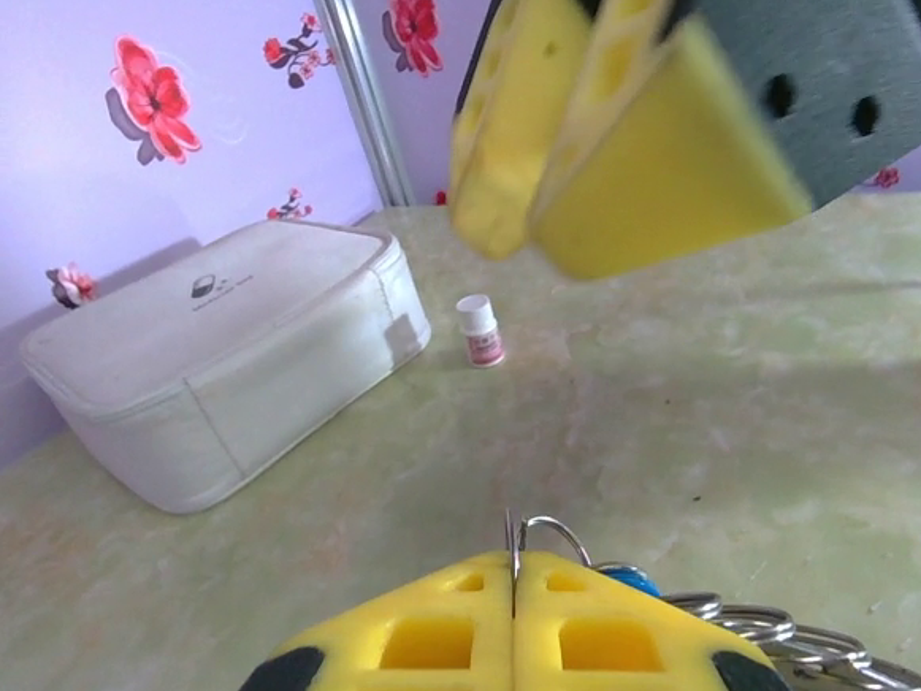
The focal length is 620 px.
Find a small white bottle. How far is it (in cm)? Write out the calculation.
Position in the image: (477, 320)
Endpoints: (470, 297), (490, 367)
Size in the image = sqrt((490 - 470)^2 + (367 - 297)^2) = 73 px
Actual size: about 5.7 cm
Distance = focal length * actual size / size in the image = 620 * 5.7 / 73 = 48.4 cm
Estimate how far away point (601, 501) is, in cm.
34.4
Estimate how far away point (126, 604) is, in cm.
35.6
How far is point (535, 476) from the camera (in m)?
0.37
